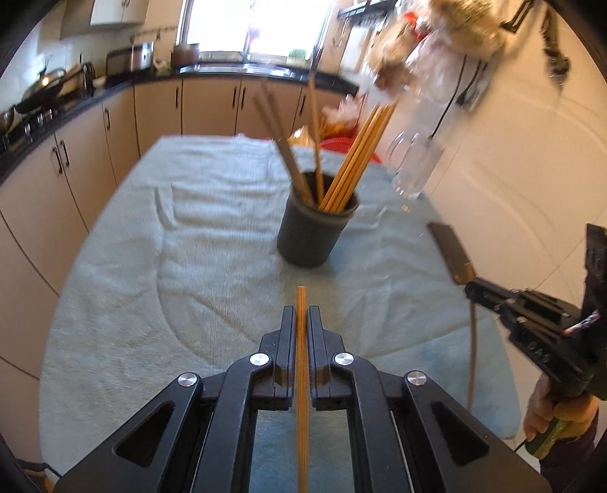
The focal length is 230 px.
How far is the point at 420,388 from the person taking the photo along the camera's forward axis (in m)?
0.06

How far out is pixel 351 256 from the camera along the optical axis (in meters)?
0.34

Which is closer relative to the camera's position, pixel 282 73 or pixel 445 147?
pixel 445 147

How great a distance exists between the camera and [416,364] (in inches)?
9.61

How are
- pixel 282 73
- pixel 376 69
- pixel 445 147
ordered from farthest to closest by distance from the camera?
pixel 282 73 → pixel 376 69 → pixel 445 147

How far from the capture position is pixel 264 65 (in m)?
1.18

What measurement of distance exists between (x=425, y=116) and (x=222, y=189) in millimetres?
757

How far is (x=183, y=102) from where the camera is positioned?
1077mm

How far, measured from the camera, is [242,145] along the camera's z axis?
0.49m

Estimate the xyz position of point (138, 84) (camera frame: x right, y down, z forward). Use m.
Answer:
(-1.010, -1.038, 0.882)

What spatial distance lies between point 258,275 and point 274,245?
0.06m

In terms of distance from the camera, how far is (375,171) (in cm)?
56.3

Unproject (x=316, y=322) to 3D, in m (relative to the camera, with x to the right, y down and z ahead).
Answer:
(0.007, 0.033, 0.106)

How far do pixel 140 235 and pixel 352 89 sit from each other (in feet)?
4.72

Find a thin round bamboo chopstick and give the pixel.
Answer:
[302,364]

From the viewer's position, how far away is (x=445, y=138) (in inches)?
22.89

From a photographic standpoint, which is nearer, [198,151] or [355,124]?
[198,151]

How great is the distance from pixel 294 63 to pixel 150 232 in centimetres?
186.8
